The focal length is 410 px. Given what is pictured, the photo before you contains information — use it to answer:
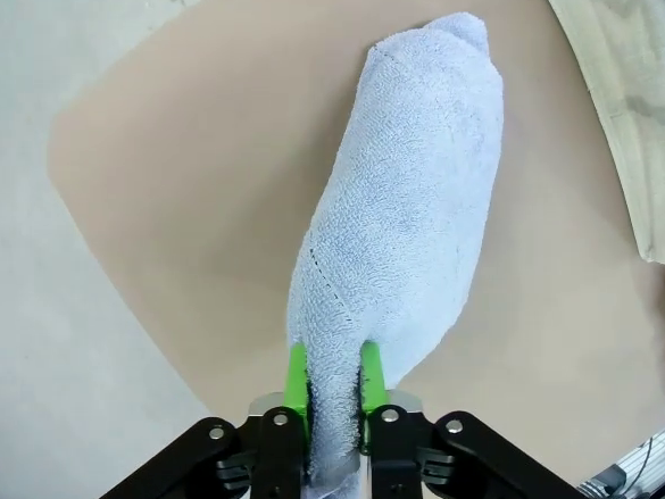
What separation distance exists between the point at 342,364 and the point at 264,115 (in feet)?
0.573

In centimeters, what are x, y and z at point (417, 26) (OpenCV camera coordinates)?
(5.5, -14.2, 23.2)

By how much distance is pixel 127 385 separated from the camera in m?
1.349

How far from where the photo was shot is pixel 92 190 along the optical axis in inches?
10.27

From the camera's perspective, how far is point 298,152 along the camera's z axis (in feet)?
0.846

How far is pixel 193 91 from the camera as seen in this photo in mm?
243

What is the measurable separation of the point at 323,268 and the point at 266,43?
16.6 centimetres

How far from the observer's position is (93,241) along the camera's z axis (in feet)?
0.899

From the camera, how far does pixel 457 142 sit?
0.177 m

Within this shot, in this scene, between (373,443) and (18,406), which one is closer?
(373,443)

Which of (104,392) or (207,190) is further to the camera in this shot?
(104,392)

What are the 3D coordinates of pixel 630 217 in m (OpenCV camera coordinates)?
(0.239, -0.027, 0.270)

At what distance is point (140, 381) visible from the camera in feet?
4.402

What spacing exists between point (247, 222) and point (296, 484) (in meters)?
0.205

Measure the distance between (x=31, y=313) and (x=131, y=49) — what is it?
4.824ft

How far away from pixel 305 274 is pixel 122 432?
1704mm

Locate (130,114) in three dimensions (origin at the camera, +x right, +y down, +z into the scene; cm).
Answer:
(-13.6, -9.2, 24.6)

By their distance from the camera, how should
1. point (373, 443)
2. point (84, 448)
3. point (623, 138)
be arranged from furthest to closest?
1. point (84, 448)
2. point (623, 138)
3. point (373, 443)

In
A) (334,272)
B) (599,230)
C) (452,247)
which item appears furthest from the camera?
(599,230)

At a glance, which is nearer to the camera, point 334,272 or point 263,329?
point 334,272

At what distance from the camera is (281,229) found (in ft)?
0.896

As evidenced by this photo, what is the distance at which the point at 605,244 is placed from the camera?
280 millimetres

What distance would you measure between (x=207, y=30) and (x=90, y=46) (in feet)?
0.290
